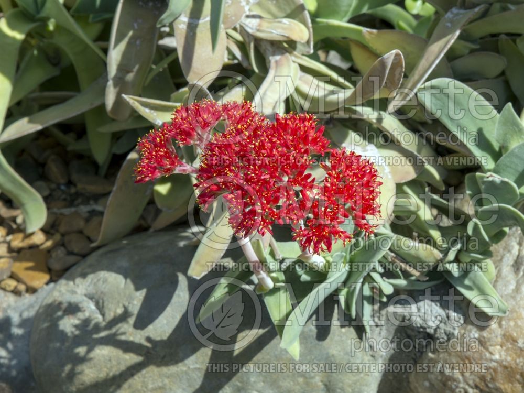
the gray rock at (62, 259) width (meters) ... 0.02
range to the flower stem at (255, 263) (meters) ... 0.56
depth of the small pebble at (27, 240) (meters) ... 0.72
